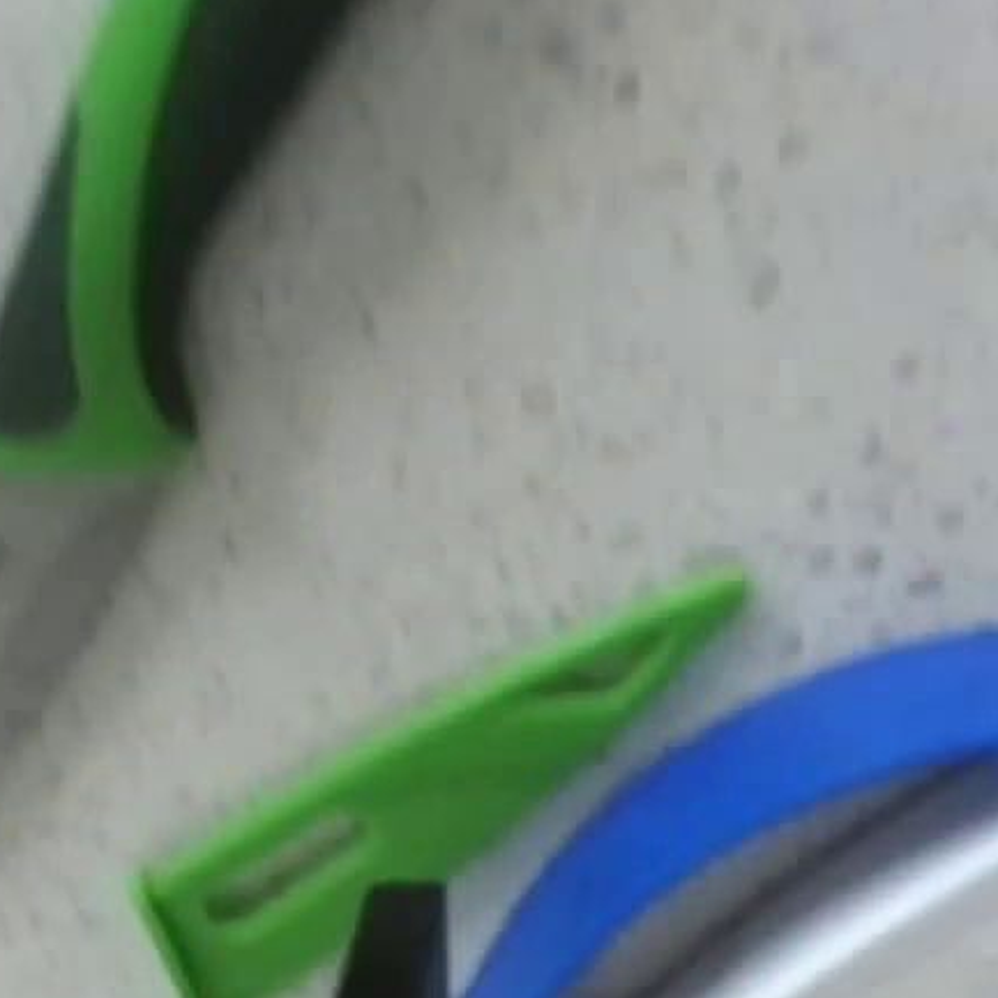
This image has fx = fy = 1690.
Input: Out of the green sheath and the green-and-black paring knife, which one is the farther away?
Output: green sheath
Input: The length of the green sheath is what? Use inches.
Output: 3.8
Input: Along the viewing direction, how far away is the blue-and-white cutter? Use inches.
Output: 8.9
